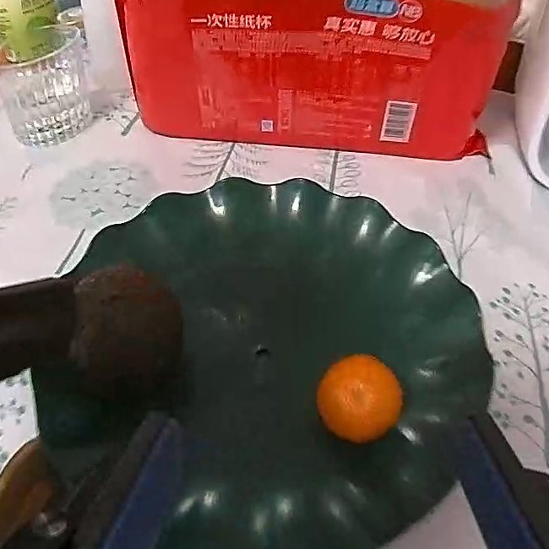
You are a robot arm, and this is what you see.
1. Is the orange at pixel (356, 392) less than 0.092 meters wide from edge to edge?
Yes.
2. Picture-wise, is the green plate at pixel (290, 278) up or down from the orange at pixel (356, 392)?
Up.
